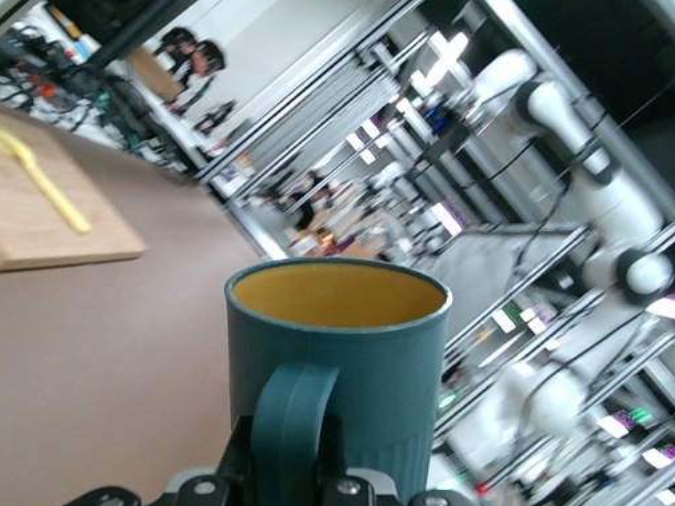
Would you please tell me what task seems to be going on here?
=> The gripper seems to be holding a mug by its handle, perhaps to move it.
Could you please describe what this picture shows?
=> A teal mug with a yellow interior is held in a black gripper above a brownish surface, with a wooden board on the left, a white robot arm on the right, and a busy lab-like room with people in the background.
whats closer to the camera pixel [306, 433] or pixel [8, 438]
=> pixel [306, 433]
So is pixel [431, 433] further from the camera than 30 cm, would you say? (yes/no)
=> no
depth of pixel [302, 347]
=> approximately 14.9 cm
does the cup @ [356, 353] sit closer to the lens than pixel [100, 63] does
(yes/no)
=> yes
